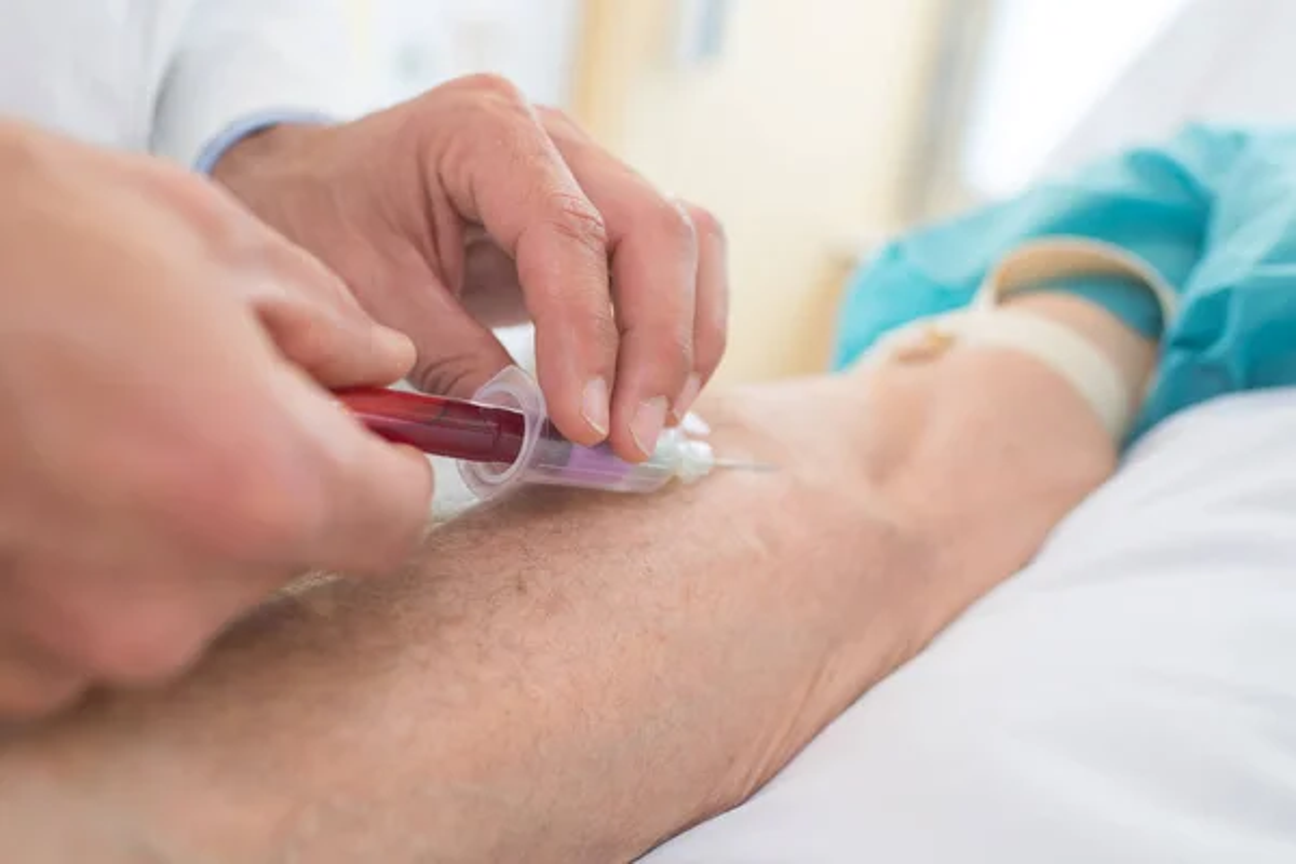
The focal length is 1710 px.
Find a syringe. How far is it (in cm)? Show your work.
Location: (523, 441)
Opposite edges: (342, 402), (765, 467)
Size in pixels = sqrt((765 - 342)^2 + (467 - 402)^2) = 428 px
Physical size: about 9.1 cm
Distance = focal length * physical size / size in pixels = 1710 * 9.1 / 428 = 36.4 cm
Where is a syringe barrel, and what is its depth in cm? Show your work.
Location: (562, 452)
Opposite edges: (474, 398), (675, 476)
Size in pixels = sqrt((675 - 474)^2 + (476 - 398)^2) = 216 px
Physical size: about 4.7 cm
Distance = focal length * physical size / size in pixels = 1710 * 4.7 / 216 = 37.2 cm
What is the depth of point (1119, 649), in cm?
38.4
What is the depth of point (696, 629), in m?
0.376
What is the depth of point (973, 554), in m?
0.462
